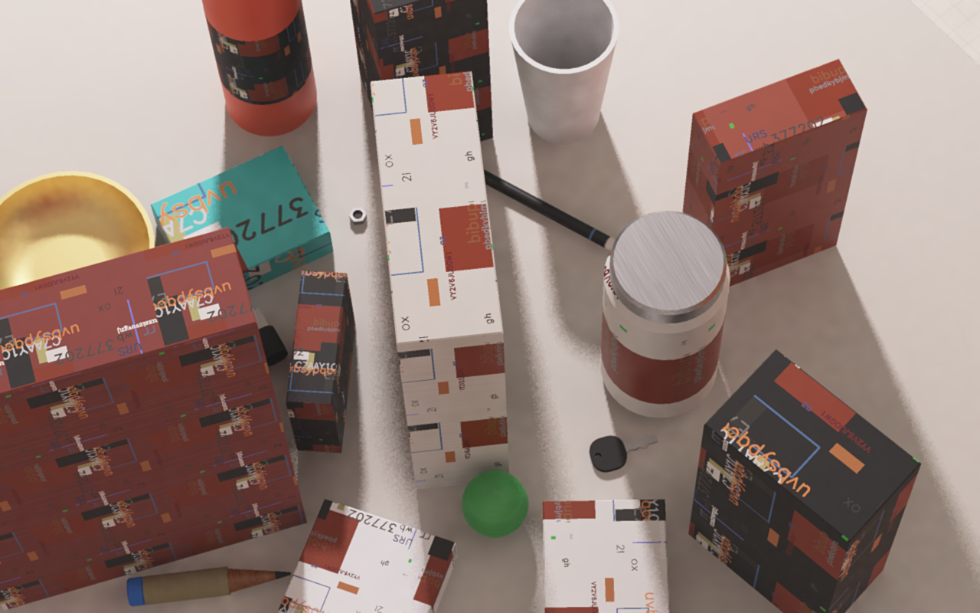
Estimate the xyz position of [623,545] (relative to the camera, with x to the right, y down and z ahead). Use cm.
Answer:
(7.8, 14.0, 142.0)

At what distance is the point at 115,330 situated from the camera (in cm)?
120.9

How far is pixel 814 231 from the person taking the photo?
59.02 inches

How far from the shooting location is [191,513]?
139.4 cm

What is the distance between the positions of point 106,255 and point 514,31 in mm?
295

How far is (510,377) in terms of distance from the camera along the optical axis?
1.50 metres

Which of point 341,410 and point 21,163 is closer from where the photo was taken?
point 341,410

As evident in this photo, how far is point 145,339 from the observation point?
120.6 centimetres

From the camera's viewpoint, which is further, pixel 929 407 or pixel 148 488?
pixel 929 407

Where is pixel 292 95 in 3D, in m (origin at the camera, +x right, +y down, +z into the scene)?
(-0.126, -0.134, 1.543)

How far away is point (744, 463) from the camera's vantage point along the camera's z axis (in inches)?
51.15

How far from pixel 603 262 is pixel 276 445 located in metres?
0.28

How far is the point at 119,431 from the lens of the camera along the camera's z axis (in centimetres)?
127.1

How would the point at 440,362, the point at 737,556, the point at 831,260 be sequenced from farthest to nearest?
the point at 831,260
the point at 737,556
the point at 440,362

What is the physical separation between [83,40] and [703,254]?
483mm

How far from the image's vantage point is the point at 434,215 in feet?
4.31

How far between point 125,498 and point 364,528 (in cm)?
15.3
